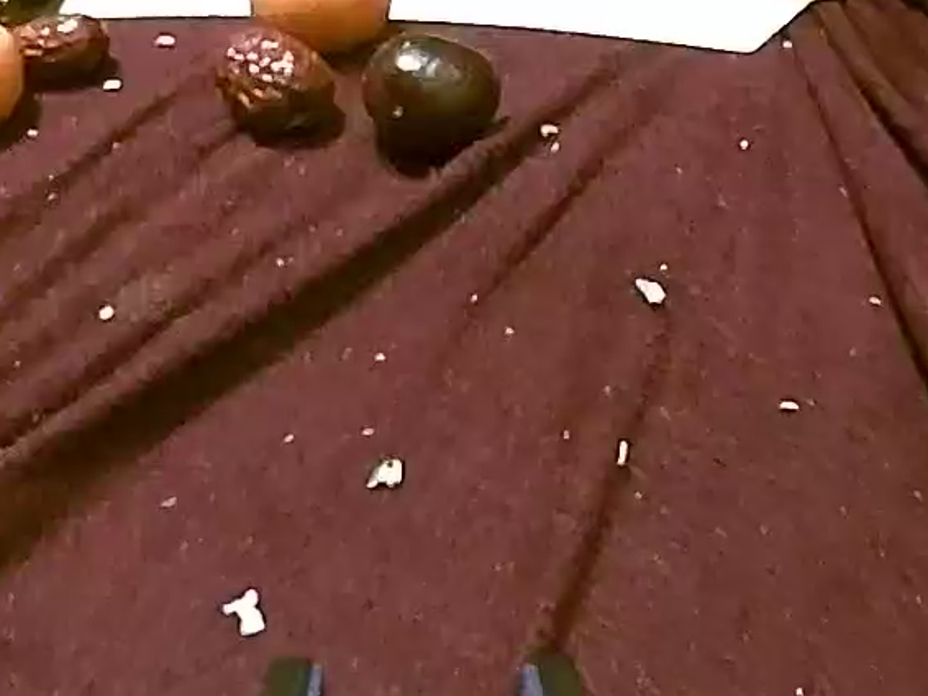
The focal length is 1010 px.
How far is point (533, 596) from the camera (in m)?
0.139
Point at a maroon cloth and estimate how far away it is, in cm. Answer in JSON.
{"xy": [902, 537], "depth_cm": 13.9}
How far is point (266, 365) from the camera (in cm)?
17.2
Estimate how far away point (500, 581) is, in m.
0.141
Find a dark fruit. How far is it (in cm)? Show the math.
Position in the image: (428, 94)
Opposite edges: (363, 98), (499, 98)
Size in pixels = 499 - 363 = 136 px
True size ≈ 2.8 cm
Depth = focal length · true size / size in pixels = 1010 · 2.8 / 136 = 20.8 cm
